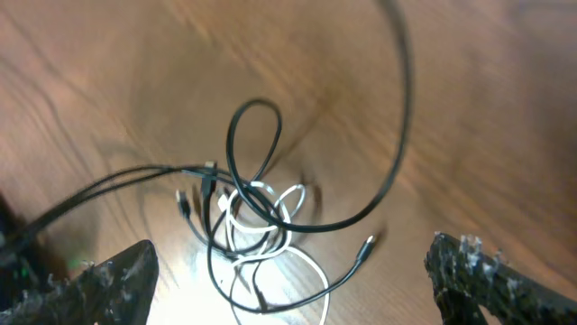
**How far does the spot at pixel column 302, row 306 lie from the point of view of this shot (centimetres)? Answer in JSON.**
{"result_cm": 31.3}

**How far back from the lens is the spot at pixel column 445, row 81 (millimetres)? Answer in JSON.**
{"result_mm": 338}

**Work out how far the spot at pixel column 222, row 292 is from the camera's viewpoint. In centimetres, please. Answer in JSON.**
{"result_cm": 33.2}

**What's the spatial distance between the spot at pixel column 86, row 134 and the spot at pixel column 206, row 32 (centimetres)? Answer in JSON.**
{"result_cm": 23.8}

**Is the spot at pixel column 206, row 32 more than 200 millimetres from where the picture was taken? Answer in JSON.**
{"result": true}

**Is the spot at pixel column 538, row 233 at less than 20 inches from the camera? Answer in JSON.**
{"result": true}

